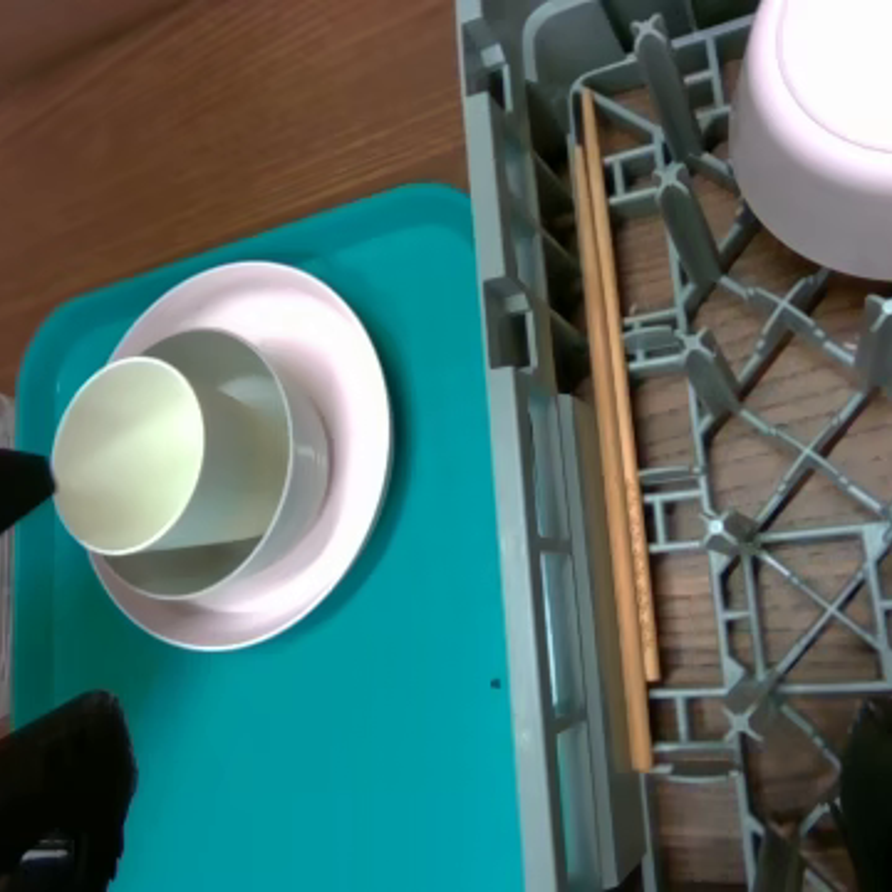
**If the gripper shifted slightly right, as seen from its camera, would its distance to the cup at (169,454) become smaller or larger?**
Larger

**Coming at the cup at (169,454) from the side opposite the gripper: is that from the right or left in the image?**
Left

